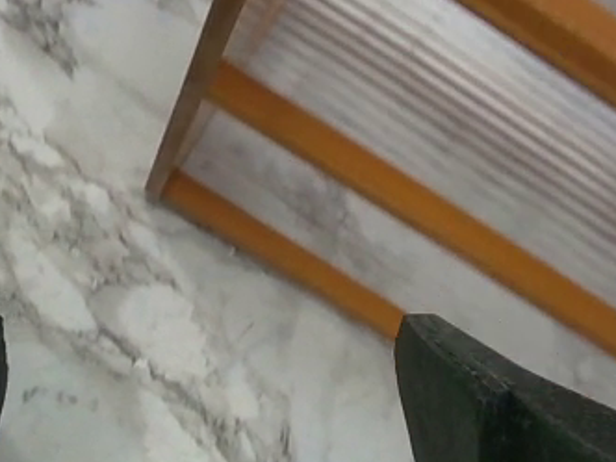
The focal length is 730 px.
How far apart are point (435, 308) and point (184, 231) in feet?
0.58

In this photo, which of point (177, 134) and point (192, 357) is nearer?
point (177, 134)

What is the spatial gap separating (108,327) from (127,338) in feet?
0.04

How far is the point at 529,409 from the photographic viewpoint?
0.311 feet

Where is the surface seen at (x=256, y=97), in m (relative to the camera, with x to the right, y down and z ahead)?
(-0.023, -0.058, 0.318)

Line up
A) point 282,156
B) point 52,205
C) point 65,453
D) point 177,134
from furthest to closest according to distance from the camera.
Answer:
point 282,156
point 52,205
point 65,453
point 177,134

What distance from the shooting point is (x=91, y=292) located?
429mm

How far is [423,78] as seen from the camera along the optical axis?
0.55 metres

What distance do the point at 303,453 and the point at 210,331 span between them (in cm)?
9.3

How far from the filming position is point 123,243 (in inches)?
17.45

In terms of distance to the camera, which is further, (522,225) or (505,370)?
(522,225)

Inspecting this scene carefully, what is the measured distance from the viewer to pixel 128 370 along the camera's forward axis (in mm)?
424

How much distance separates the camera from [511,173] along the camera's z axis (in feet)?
1.81

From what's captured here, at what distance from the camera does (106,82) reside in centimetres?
46.8

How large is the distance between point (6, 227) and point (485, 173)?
13.11 inches

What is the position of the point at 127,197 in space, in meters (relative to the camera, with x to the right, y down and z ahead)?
(-0.114, -0.021, 0.452)

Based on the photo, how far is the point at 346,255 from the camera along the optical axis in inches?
19.32

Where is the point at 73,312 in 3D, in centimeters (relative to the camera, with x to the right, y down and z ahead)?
(-13.9, 4.8, 42.2)

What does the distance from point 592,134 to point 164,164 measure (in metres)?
0.36

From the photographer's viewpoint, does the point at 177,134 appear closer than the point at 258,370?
Yes

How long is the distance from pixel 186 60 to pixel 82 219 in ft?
0.44

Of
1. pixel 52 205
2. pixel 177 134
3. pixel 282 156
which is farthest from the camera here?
pixel 282 156

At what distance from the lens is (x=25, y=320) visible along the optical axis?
41.2cm
